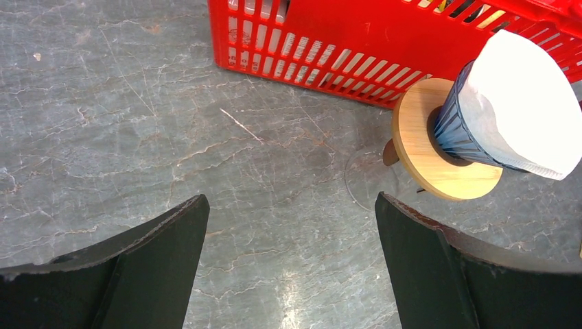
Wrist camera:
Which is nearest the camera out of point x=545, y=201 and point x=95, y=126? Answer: point x=95, y=126
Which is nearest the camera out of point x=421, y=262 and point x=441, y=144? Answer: point x=421, y=262
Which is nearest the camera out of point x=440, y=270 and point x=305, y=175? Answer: point x=440, y=270
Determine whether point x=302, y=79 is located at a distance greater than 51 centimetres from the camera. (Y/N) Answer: N
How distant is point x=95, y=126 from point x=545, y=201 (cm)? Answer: about 67.1 centimetres
